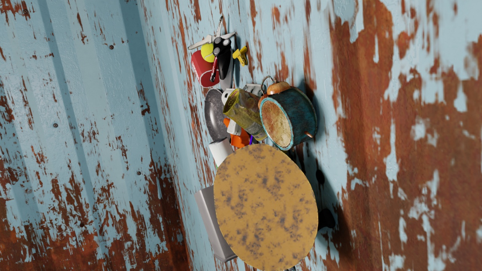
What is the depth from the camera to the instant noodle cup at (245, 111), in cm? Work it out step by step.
Opposite edges: (225, 103), (266, 136)
Physical span across the line of sight ~ 12.3 cm
Apparent span = sqrt((266 - 225)**2 + (136 - 103)**2) = 53 px
Focal length ~ 350 px
Depth = focal length * physical span / apparent span = 350 * 12.3 / 53 = 81.2 cm
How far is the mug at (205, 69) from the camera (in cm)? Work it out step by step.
Opposite edges: (197, 50), (212, 86)
Physical span across the line of sight ~ 13.1 cm
Apparent span = sqrt((212 - 197)**2 + (86 - 50)**2) = 39 px
Depth = focal length * physical span / apparent span = 350 * 13.1 / 39 = 117.6 cm
